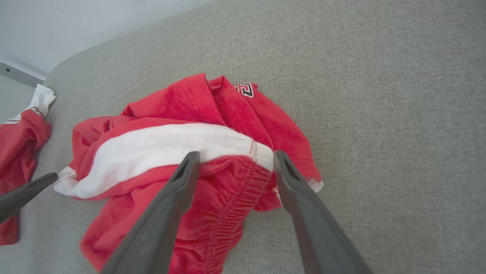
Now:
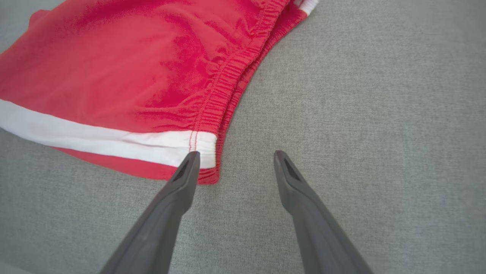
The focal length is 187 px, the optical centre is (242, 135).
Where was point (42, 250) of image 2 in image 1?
out of view
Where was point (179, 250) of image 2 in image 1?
out of view
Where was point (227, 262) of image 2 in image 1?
out of view
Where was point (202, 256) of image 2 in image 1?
out of view
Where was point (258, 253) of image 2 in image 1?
out of view
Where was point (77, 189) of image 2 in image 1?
out of view
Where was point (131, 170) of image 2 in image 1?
out of view
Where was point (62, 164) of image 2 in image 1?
out of view
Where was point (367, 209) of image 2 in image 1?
out of view
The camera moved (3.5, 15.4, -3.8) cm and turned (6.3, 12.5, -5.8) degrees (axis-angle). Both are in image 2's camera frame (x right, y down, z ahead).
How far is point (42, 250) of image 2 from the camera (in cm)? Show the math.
In image 1: out of view, so can't triangulate
Depth by eye: about 14.5 cm
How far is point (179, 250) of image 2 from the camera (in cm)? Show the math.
In image 1: out of view, so can't triangulate
Depth by eye: about 13.0 cm
